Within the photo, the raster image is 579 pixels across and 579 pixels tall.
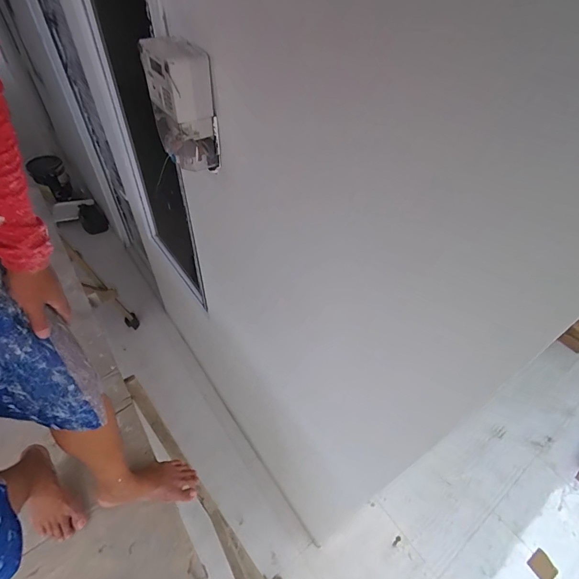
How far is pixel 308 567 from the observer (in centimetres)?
174.1

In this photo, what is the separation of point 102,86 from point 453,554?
2.662 m

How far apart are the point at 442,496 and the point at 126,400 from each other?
1.822 metres

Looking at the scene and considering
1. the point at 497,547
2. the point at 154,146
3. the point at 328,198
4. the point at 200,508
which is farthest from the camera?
the point at 497,547

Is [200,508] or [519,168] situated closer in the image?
[519,168]

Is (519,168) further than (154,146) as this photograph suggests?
No

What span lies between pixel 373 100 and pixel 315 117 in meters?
0.156

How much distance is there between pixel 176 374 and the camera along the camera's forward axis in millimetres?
2320

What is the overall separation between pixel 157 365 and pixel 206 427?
57.4 cm

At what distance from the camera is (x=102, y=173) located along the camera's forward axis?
246.5 centimetres

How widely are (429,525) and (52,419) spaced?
202.0 centimetres

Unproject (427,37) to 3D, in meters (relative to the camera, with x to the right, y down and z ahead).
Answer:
(0.076, -0.139, 0.196)

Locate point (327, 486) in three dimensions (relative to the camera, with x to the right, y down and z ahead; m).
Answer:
(0.145, 0.760, 1.365)

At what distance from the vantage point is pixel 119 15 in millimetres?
1112

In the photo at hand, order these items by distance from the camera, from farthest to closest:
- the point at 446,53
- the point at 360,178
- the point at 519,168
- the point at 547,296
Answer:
the point at 360,178 → the point at 547,296 → the point at 519,168 → the point at 446,53

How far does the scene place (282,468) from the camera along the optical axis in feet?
5.569

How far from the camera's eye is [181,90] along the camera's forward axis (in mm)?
629

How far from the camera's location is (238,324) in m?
1.280

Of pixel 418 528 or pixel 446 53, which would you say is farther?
pixel 418 528

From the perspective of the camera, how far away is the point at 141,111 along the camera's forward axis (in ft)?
4.325

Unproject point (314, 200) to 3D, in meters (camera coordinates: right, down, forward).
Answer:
(0.046, -0.165, 0.655)

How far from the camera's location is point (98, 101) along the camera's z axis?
1.466 metres

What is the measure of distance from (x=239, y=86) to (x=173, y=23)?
0.213 meters
